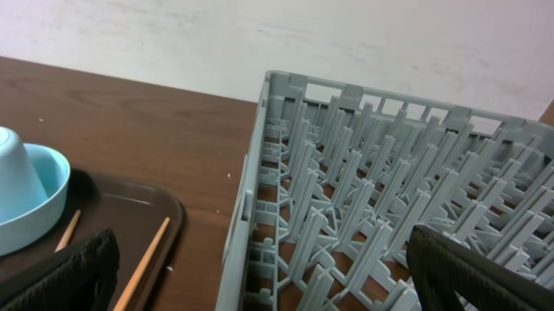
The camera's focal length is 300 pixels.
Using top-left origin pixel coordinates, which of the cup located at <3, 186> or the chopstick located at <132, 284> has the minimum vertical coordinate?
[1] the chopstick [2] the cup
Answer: [2]
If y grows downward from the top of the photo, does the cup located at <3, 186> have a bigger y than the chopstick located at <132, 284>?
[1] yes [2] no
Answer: [2]
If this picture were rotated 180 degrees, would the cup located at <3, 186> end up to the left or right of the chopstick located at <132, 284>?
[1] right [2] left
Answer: [1]
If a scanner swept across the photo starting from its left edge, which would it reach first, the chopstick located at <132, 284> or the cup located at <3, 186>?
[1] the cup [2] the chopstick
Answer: [1]
